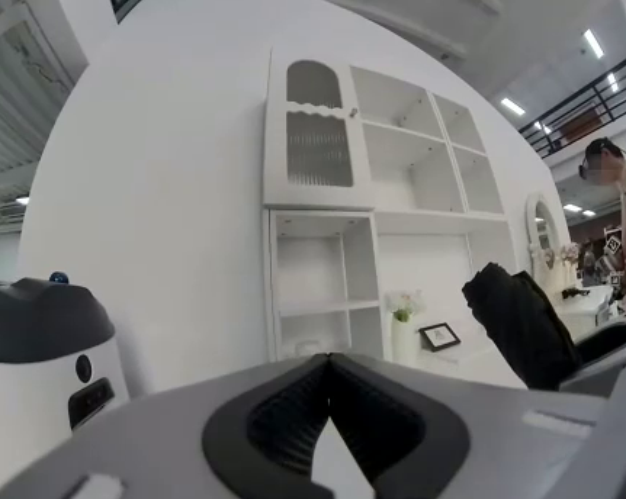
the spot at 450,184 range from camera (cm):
73.2
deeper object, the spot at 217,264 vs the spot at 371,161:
spot at 371,161
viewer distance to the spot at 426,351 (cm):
74.4
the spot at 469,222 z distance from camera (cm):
74.8
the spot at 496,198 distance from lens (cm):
77.9
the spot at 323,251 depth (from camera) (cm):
78.9
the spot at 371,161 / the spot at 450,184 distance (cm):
34.5
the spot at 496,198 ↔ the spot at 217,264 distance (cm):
116.9
